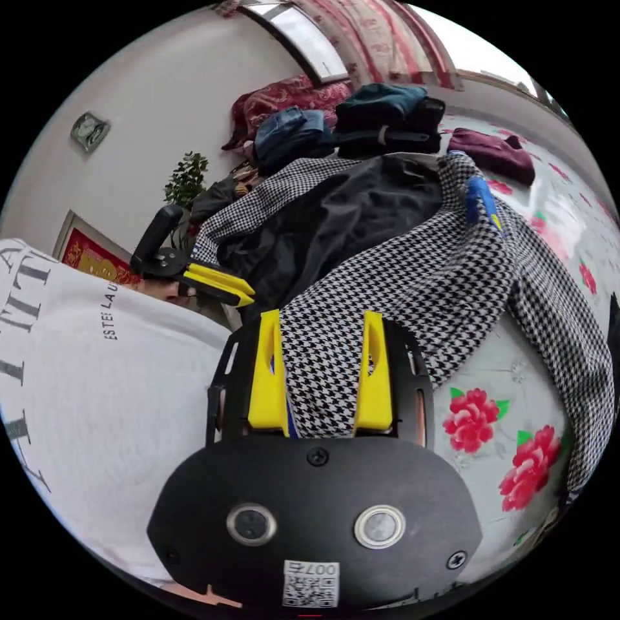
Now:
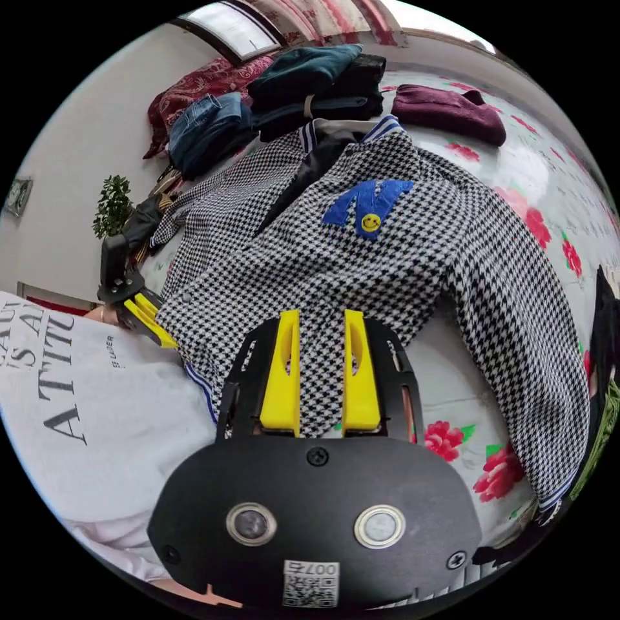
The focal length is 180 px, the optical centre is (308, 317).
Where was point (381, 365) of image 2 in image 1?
on the gripper
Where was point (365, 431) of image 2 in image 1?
on the gripper
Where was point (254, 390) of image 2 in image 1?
on the gripper
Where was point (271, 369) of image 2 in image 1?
moved
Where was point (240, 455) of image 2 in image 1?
on the gripper
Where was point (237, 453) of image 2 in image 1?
on the gripper
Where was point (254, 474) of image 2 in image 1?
on the gripper
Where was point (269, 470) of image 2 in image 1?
on the gripper
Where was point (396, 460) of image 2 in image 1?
on the gripper
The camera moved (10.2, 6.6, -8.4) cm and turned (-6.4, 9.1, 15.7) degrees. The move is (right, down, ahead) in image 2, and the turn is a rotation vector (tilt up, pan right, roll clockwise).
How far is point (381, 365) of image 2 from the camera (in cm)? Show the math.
In image 1: it moves with the camera, so can't triangulate
Estimated depth ≈ 7.7 cm
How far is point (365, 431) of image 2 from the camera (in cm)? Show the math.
In image 1: it moves with the camera, so can't triangulate
Estimated depth ≈ 5.8 cm
